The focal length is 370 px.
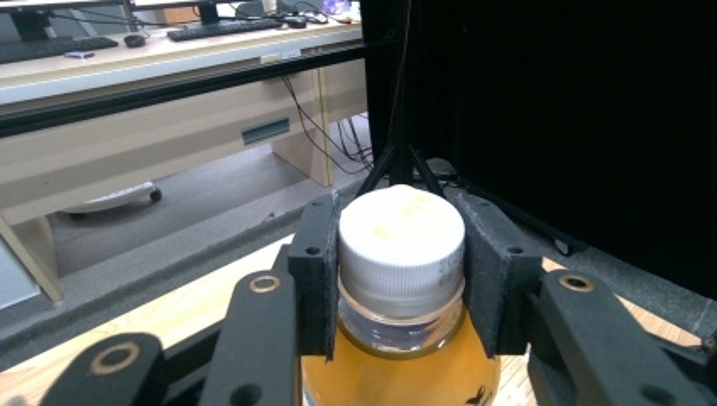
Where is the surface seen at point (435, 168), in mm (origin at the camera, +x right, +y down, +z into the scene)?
(376, -163, 1765)

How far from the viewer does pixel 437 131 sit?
64.67 inches

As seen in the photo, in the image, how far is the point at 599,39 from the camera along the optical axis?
1.017m

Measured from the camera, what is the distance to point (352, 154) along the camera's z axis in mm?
1925

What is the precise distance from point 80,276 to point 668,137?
1964 mm

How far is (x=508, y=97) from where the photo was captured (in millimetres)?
1319

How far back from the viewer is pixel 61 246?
4.993 ft

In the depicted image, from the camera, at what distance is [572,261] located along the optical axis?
1.316 metres

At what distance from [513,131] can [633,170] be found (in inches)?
16.09

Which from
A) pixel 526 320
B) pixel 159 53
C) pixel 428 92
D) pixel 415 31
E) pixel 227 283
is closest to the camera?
pixel 526 320

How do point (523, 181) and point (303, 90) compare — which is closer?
point (523, 181)

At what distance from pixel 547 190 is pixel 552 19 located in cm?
56.6

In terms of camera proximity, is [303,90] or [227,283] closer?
[227,283]

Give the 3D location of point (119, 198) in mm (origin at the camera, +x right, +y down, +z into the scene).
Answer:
(-1084, -15, 1654)

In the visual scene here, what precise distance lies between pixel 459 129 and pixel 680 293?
0.937 meters

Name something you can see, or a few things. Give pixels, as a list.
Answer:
- white ribbed cap (401, 235)
- bottle (398, 337)

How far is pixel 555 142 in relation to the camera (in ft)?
4.043

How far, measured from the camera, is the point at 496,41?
1.274 metres
